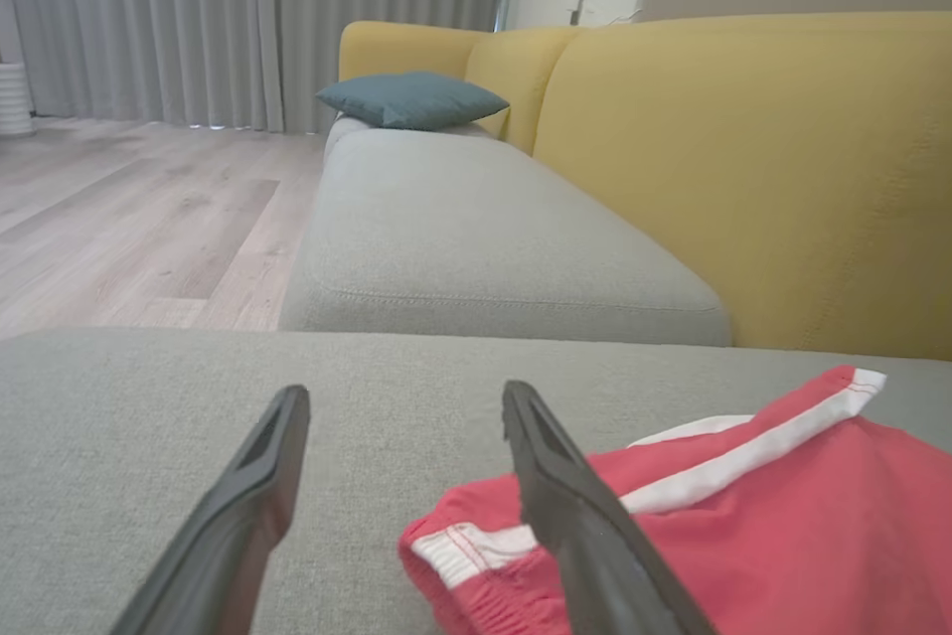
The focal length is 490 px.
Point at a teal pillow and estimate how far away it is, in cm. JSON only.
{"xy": [410, 100], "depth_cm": 149.8}
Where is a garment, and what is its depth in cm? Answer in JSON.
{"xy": [766, 566], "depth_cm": 18.0}
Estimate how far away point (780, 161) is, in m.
0.593
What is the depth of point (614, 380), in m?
0.355
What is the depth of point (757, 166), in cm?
63.1
